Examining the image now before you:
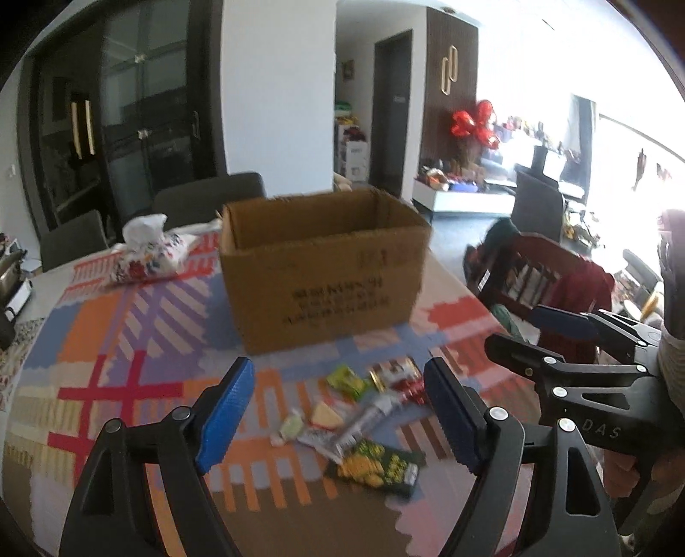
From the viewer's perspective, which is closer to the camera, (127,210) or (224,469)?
(224,469)

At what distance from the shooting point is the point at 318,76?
103.4 cm

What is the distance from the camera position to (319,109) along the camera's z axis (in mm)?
1157

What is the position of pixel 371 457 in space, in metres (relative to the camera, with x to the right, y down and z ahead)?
(0.030, 0.156, 0.211)

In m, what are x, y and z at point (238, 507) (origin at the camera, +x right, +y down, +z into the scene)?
(-0.094, 0.200, 0.169)

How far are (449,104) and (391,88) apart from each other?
914 millimetres

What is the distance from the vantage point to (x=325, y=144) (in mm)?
1299

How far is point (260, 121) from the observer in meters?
1.11

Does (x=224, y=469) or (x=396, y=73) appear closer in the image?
(x=224, y=469)

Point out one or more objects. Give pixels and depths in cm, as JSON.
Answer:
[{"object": "open cardboard box", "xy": [326, 274], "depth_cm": 26.6}, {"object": "floral tissue pouch", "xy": [148, 253], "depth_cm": 41.4}, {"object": "patterned table mat", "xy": [129, 343], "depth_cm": 31.0}]

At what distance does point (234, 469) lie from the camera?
0.20 m

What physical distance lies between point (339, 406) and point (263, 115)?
137.1cm

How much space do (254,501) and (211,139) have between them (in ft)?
4.98

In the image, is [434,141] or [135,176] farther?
[434,141]

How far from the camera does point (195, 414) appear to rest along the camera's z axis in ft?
0.24

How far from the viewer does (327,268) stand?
0.26 meters

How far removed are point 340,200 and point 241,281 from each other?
7.93 inches

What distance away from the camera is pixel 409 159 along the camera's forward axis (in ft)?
7.93
